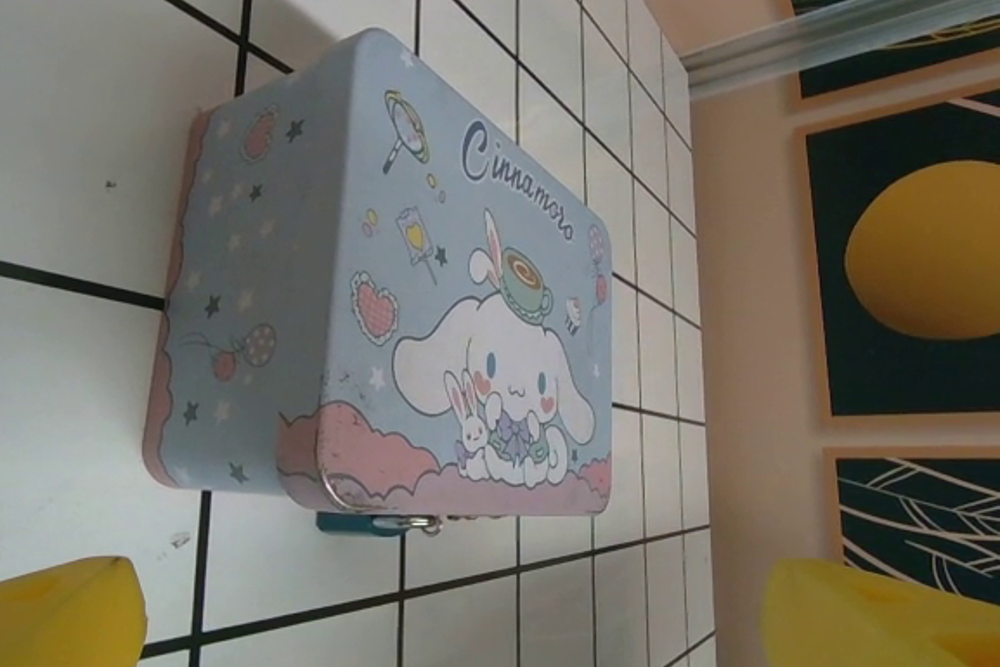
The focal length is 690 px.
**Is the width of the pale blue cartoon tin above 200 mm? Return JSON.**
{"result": false}

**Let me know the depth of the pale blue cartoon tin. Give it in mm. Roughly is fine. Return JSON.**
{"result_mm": 176}

